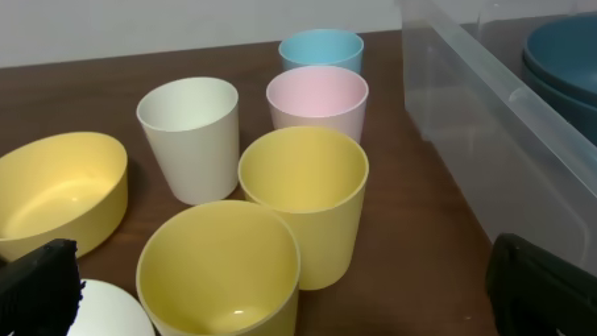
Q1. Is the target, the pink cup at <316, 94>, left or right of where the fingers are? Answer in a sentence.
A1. Aligning the TCP with the pink cup at <316, 94> requires a shift to the right.

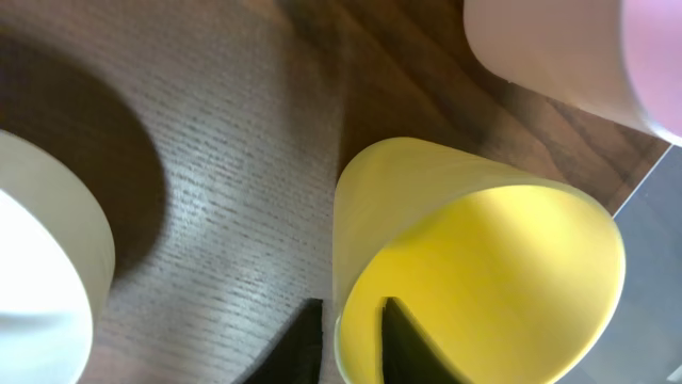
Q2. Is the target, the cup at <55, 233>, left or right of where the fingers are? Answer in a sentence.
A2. Aligning the TCP with the cup at <55, 233> requires a shift to the left.

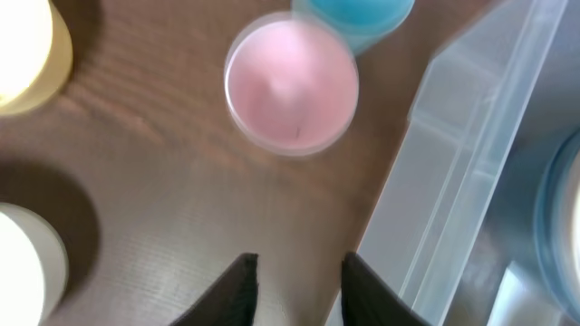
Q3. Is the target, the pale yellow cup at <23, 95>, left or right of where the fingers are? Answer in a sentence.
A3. Aligning the TCP with the pale yellow cup at <23, 95> requires a shift to the left.

